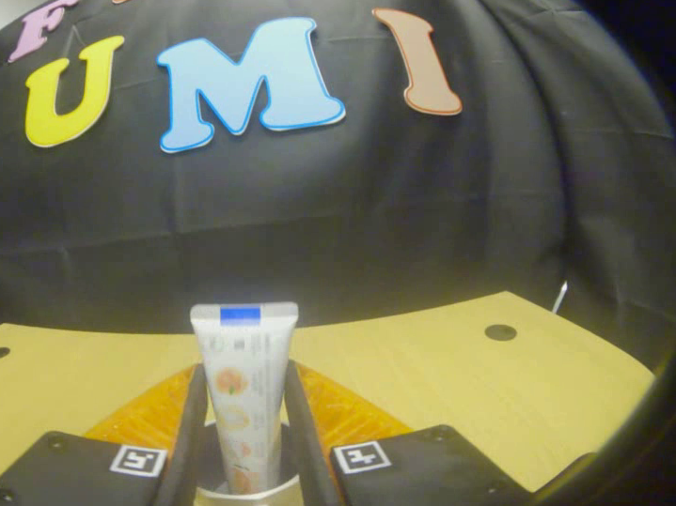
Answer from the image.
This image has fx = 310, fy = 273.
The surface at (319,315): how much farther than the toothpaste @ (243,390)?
~16.4 in.
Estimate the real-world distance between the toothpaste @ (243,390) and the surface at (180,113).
~20.8 in.
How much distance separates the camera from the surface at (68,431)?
~5.8 in.
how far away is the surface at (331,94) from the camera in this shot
~18.0 in.
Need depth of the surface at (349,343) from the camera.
~16.7 in.
